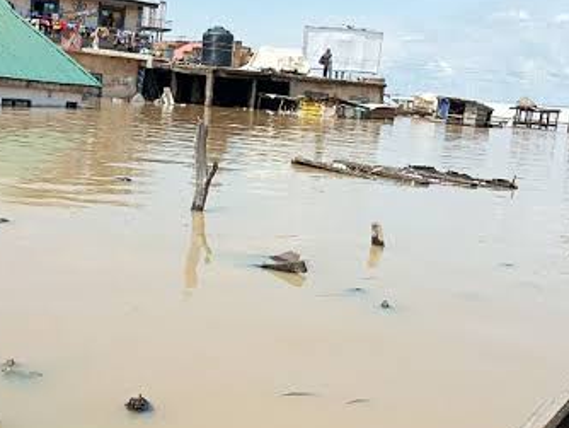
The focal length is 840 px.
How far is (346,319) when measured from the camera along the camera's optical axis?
22.6ft

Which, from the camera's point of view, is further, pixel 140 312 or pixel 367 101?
pixel 367 101

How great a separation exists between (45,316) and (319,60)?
46.7 metres

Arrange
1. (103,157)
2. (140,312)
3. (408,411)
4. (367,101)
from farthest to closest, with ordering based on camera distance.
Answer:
(367,101) → (103,157) → (140,312) → (408,411)

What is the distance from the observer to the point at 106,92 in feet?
134

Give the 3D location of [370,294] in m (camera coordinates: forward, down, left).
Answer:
(7.81, 0.74, -0.78)

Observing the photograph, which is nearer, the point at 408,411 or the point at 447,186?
the point at 408,411

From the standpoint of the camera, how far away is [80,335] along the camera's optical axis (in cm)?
567

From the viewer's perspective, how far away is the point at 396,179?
54.0ft

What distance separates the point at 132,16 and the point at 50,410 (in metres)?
42.7

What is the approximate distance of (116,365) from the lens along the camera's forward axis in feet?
17.1

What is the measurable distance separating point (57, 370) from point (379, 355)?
232 centimetres

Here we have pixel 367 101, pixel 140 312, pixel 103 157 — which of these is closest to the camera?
pixel 140 312

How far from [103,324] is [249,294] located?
171 centimetres

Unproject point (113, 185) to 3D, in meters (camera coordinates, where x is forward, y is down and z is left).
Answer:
(12.76, -0.45, 2.64)

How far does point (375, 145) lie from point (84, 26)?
2032 cm

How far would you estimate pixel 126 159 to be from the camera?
16.7 metres

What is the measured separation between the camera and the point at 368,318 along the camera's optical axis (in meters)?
7.01

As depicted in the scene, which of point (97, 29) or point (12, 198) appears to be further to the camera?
point (97, 29)

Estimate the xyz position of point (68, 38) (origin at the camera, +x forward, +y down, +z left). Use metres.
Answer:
(39.68, -8.46, 10.38)

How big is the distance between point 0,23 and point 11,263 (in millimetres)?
25397

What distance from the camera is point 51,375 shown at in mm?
4913

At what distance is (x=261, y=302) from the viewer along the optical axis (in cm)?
712
